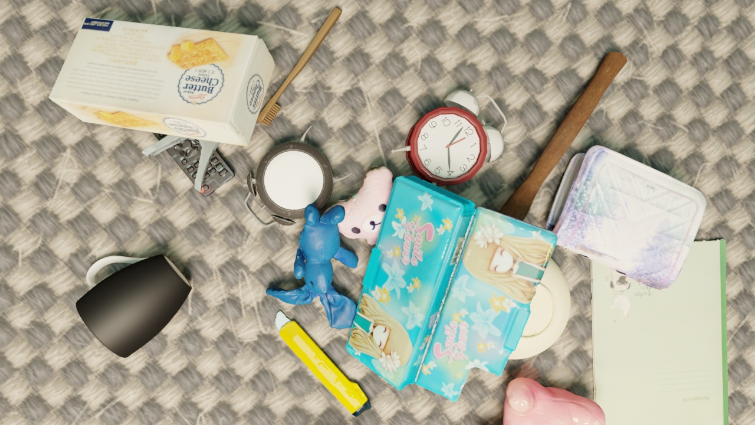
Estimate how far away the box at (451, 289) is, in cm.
58.9
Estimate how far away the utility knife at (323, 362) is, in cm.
66.0
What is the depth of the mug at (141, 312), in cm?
61.5
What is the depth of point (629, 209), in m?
0.620
